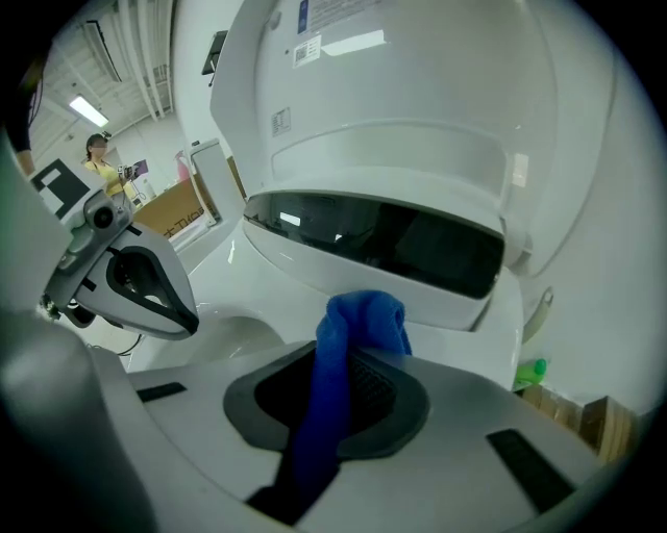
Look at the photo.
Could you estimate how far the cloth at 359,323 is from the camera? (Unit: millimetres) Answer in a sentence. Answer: The depth is 103 millimetres.
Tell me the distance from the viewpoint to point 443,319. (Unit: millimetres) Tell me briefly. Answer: Estimated at 82 millimetres.
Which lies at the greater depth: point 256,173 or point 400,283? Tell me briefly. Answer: Point 256,173, I'd say.
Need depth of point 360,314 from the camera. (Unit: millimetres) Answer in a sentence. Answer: The camera is 106 millimetres from point 360,314.
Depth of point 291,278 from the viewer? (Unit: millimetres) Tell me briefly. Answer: Estimated at 158 millimetres.
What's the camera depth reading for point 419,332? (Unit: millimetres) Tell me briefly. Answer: About 89 millimetres.
